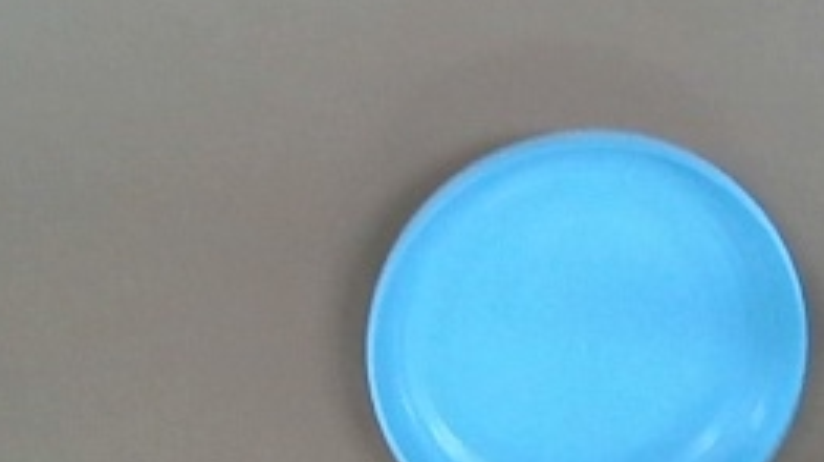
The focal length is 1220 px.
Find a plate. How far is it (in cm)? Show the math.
Position in the image: (583, 341)
Endpoints: (369, 347), (806, 347)
Size in pixels = 806 - 369 = 437 px
Real size ~ 20.1 cm
Distance from the camera = focal length * real size / size in pixels = 1220 * 20.1 / 437 = 56.1 cm
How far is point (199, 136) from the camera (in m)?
0.544
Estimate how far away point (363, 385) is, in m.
0.575
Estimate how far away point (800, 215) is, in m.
0.561
